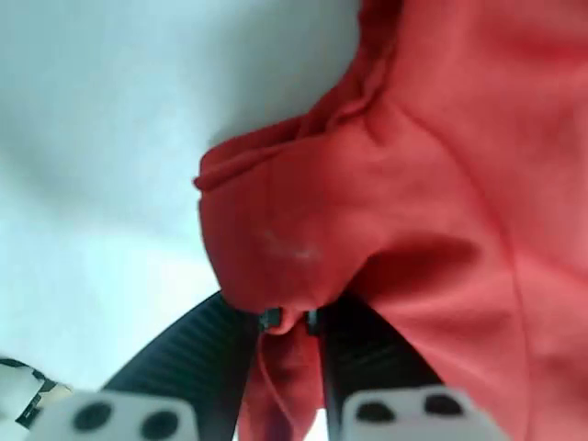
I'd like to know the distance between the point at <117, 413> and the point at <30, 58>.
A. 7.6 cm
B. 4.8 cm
A. 7.6 cm
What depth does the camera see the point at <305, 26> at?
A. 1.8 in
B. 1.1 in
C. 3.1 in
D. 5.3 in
C. 3.1 in
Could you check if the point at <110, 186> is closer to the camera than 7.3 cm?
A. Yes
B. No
B. No
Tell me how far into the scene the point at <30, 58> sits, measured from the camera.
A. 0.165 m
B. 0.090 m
B. 0.090 m
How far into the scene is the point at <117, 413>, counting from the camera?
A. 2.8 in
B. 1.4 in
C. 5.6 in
A. 2.8 in
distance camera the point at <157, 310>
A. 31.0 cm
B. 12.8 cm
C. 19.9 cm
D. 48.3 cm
B. 12.8 cm
